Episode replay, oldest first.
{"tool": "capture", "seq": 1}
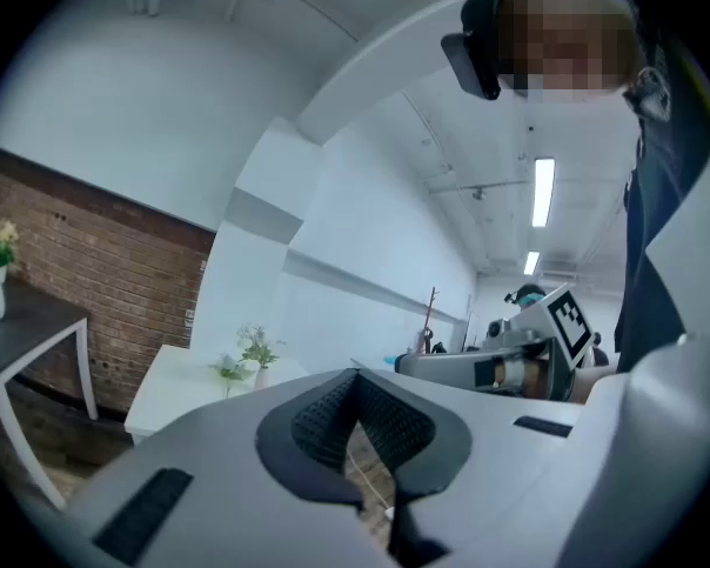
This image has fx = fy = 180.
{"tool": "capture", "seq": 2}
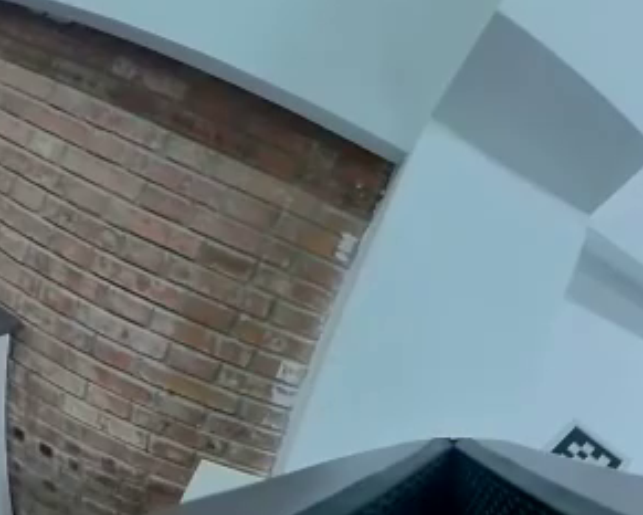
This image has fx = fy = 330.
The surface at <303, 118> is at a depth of 2.4 ft.
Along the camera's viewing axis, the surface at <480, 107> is 1.6 ft out.
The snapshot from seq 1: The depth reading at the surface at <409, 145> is 5.4 ft.
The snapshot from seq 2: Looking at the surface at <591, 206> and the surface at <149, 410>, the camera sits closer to the surface at <591, 206>.
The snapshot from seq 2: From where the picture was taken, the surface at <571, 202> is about 1.8 ft away.
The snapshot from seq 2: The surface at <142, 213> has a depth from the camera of 2.4 ft.
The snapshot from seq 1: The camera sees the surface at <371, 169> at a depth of 4.9 ft.
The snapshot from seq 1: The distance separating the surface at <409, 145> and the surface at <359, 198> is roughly 3.3 ft.
